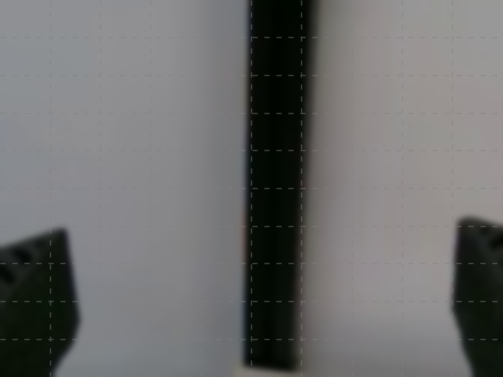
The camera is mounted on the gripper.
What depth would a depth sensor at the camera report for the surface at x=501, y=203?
I'd say 51.5 centimetres.
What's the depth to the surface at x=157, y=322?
Close to 61.8 centimetres.
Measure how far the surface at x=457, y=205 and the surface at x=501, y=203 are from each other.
roughly 3.4 centimetres
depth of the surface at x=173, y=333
Its depth is about 62.0 centimetres.
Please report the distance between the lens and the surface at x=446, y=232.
The surface at x=446, y=232 sits about 53.3 centimetres away.
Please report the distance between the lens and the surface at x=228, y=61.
The depth is 49.7 centimetres.
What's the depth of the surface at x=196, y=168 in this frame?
It's roughly 54.1 centimetres from the lens.
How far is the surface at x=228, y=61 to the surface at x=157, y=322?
About 24.9 centimetres, straight-line.
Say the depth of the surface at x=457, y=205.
About 52.2 centimetres from the camera.
